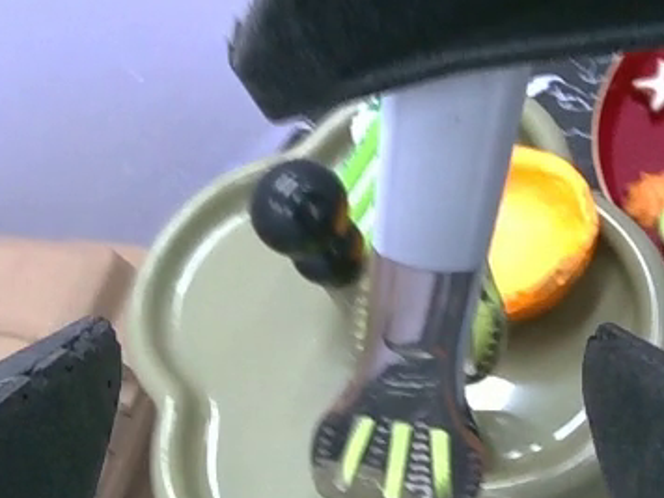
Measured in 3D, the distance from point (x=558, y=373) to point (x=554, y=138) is 8.7 centimeters.
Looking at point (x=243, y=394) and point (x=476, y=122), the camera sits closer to point (x=476, y=122).
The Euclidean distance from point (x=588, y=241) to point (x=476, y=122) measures 13.2 centimeters.
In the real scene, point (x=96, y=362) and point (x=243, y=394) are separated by 15.6 centimeters, point to point.
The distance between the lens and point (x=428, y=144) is 12.8 centimeters.
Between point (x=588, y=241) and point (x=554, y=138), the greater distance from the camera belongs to point (x=554, y=138).
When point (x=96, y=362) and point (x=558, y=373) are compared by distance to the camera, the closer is point (x=96, y=362).
